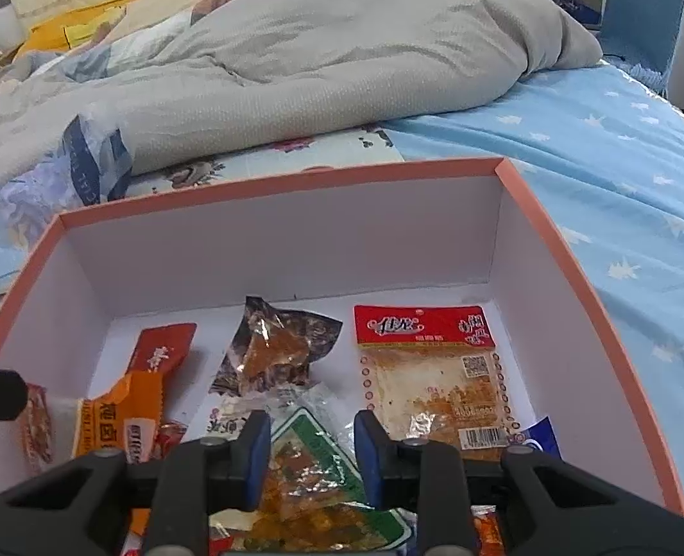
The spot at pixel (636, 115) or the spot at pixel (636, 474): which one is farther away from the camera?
spot at pixel (636, 115)
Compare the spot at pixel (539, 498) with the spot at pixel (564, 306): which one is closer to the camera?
spot at pixel (539, 498)
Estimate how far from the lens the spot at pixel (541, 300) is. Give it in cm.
27.5
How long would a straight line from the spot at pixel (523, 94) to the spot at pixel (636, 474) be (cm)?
64.0
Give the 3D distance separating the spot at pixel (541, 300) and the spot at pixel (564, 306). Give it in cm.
3.5
